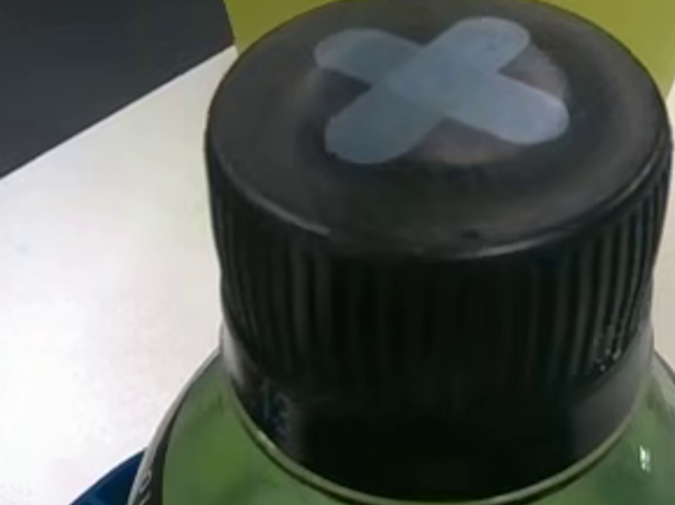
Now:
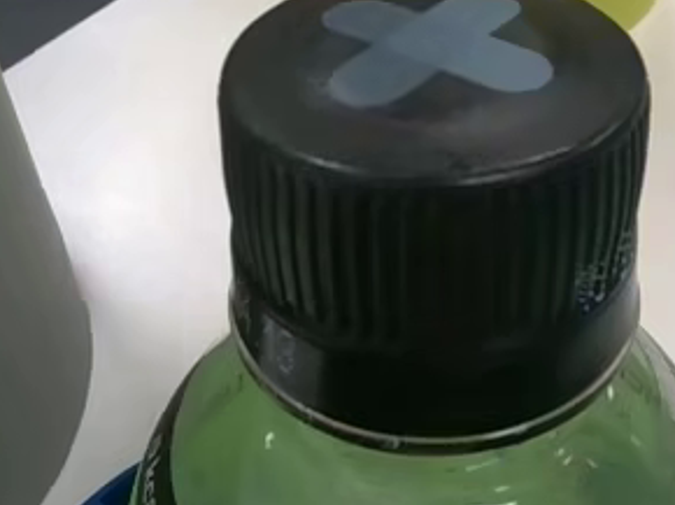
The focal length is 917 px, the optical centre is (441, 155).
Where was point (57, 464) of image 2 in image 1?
out of view
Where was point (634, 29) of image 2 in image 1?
hidden
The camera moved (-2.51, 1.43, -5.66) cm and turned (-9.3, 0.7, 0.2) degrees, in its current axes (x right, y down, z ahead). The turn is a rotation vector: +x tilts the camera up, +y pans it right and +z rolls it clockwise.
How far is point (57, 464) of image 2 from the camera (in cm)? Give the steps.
In image 1: out of view, so can't triangulate
Depth by eye: about 26.7 cm
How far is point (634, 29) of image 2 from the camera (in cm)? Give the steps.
In image 1: hidden, so can't triangulate
Depth by eye: about 39.1 cm
